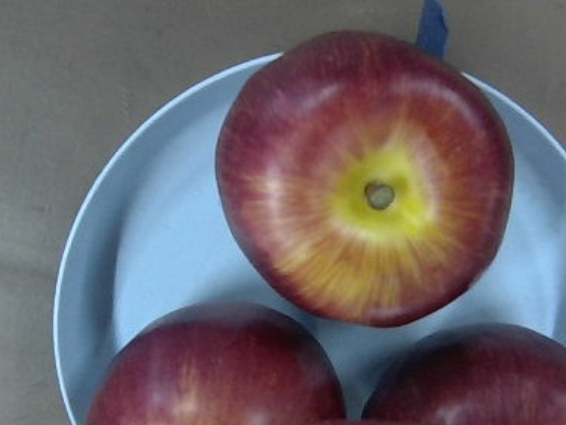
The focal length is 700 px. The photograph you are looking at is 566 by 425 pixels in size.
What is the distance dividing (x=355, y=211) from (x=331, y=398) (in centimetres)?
6.4

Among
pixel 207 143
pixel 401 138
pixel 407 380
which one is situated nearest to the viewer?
pixel 401 138

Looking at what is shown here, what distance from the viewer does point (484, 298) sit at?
23.5 cm

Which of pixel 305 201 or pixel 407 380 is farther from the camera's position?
pixel 407 380

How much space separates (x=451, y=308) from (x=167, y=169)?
105 mm

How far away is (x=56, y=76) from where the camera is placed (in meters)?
0.24

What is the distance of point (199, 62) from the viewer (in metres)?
0.23

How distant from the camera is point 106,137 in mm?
238

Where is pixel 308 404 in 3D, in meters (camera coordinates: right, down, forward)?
(0.007, 0.053, 0.191)

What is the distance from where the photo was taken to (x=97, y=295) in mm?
237

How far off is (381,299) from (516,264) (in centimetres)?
8.6

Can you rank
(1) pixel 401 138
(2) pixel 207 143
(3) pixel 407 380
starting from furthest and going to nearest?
(2) pixel 207 143, (3) pixel 407 380, (1) pixel 401 138

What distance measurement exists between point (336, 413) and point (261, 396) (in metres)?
0.03

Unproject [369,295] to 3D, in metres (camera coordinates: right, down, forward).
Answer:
(0.021, 0.020, 0.169)

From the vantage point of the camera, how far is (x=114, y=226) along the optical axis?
232 mm

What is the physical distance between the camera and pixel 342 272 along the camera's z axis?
16.6 centimetres

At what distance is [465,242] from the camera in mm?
168

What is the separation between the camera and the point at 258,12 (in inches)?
9.06

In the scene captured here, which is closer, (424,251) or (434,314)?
(424,251)

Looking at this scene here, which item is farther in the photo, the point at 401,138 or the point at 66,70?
the point at 66,70

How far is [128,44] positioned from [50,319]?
0.10 m

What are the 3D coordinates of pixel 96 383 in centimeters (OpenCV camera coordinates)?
(-6.3, 5.8, 23.7)

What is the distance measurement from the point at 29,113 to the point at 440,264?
0.15 metres
